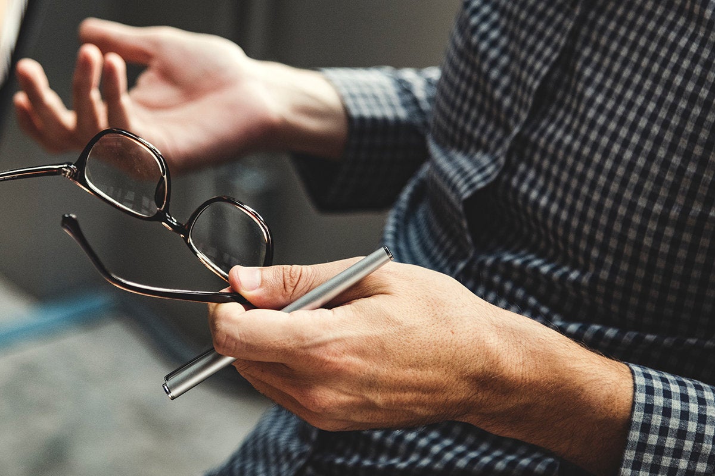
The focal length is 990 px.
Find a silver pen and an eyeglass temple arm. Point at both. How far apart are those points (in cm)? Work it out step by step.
Silver pen: at (304, 301), depth ≈ 49.1 cm
Eyeglass temple arm: at (142, 288), depth ≈ 48.4 cm
Gap in the image plane ≈ 7.9 cm
Depth gap = 49.1 − 48.4 = 0.7 cm
Total distance = √(gap in the image plane² + depth gap²) = √(7.9² + 0.7²) = 7.9 cm
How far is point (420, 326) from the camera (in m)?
0.51
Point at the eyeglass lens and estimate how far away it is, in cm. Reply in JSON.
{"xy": [126, 174], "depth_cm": 55.3}
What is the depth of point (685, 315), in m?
0.60
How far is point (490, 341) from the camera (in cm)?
52.4
